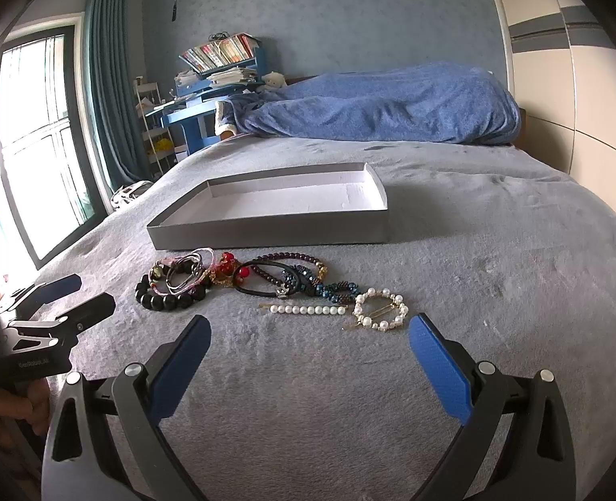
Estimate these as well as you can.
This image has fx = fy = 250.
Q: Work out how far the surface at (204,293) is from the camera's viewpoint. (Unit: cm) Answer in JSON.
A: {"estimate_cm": 20.6}
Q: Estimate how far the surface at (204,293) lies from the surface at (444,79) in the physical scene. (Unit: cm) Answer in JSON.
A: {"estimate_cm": 118.0}
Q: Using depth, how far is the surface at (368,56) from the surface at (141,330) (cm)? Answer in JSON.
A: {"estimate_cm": 191.5}
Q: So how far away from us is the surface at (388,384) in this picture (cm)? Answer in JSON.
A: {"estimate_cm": 12.0}
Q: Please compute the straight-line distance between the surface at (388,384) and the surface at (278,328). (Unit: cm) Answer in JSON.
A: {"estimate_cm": 8.4}
